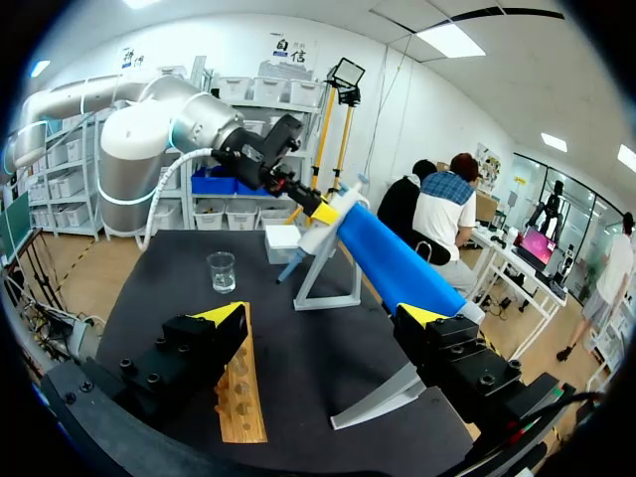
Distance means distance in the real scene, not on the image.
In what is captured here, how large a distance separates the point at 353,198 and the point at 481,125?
14.462 ft

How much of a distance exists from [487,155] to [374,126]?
108.51 inches

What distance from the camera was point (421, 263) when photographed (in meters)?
0.209

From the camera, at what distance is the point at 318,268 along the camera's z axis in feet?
1.400

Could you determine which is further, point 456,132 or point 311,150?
point 456,132

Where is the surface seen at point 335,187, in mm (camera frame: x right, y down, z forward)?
(133, -475, 2140)

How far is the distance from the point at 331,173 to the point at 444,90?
2362 mm

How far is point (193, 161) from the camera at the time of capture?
63.14 inches

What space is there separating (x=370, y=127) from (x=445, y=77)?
1.709 metres

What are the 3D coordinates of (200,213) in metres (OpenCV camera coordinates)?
(-1.199, -0.197, 1.807)

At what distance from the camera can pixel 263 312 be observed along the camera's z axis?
0.435m

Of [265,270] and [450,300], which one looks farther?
[265,270]

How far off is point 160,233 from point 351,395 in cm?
78.6

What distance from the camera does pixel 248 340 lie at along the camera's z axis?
277 mm

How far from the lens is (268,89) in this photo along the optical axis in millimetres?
1449

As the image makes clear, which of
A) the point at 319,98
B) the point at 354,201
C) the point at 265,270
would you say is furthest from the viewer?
the point at 319,98

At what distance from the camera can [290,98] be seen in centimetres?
154.1

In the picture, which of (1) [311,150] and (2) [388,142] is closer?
(1) [311,150]

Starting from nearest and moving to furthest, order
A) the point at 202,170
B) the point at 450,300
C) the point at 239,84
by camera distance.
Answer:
the point at 450,300
the point at 239,84
the point at 202,170

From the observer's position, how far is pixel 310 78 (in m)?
1.859

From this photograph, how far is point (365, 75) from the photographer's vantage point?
1.987 m

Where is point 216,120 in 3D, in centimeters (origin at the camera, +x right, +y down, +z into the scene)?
(-13.9, -14.7, 22.1)

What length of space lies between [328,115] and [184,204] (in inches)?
60.20
